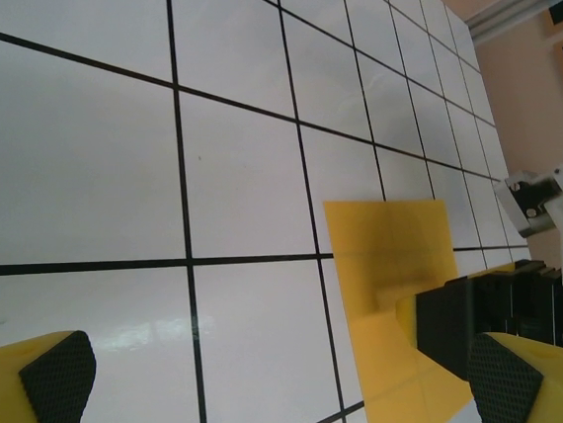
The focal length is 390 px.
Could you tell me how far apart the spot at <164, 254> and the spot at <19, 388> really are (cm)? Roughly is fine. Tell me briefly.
approx 12cm
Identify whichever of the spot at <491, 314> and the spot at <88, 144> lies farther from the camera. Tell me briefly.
I'd go with the spot at <491, 314>.
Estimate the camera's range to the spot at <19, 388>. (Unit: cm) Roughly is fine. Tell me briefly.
I'd say 7cm.
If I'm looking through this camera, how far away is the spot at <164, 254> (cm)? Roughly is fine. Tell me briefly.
I'd say 19cm.
